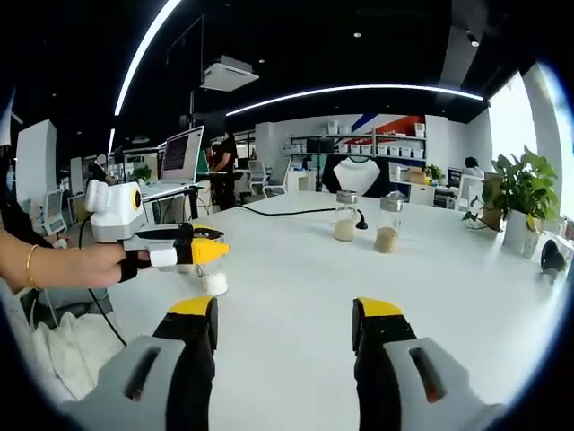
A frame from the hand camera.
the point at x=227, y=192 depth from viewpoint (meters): 2.3
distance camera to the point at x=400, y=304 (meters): 0.2
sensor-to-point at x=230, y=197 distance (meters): 2.3
